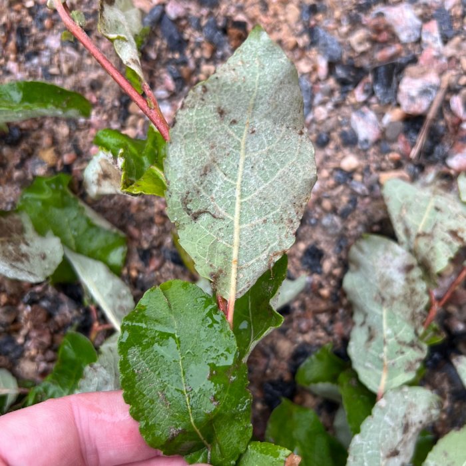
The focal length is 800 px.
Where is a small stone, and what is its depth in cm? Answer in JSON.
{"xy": [418, 89], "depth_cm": 25.9}
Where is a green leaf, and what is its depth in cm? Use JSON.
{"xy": [240, 166], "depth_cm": 20.4}
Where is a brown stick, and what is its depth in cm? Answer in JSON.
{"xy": [431, 116], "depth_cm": 26.0}
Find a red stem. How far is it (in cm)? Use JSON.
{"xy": [444, 299], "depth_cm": 25.6}
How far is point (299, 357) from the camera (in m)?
0.263
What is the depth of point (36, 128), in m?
0.267
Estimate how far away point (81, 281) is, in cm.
26.1
